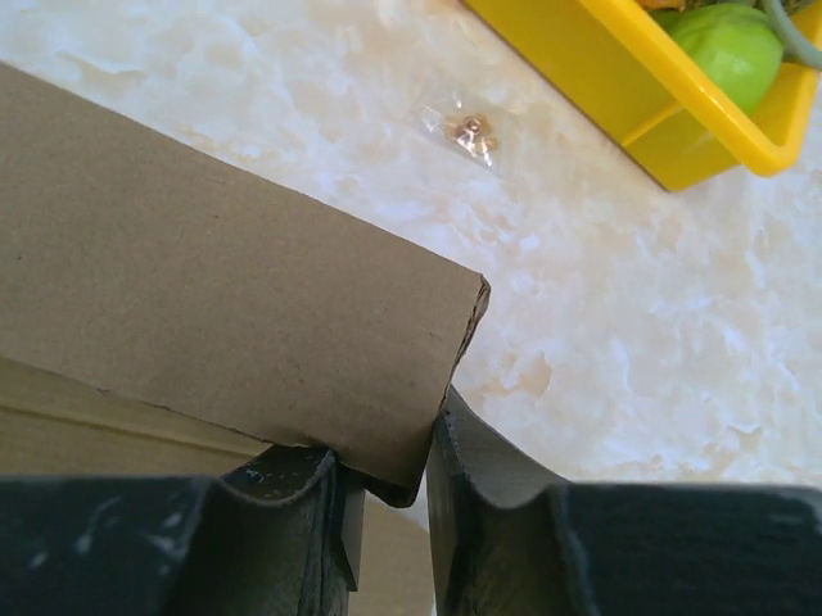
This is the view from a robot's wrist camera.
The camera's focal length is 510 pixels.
In this photo, the way the yellow tray at (600, 50) must go, left or right, to reach the cardboard at (172, 281) is left.
toward the yellow tray at (600, 50), the camera-relative depth direction for the cardboard at (172, 281): farther
Sliding the cardboard at (172, 281) over to the yellow tray at (600, 50) would move it in the image in this vertical direction: up.
